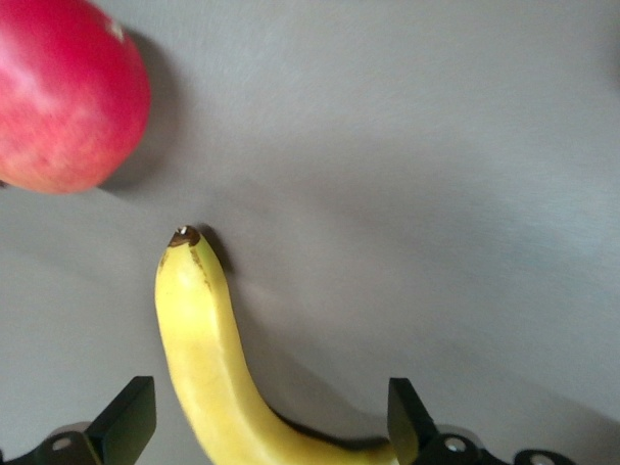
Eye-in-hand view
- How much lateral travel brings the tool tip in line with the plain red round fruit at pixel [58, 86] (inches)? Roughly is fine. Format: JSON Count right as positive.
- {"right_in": -3}
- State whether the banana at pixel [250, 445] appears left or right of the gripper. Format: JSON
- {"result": "left"}
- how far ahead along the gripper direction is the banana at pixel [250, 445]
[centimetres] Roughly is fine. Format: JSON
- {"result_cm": 4}
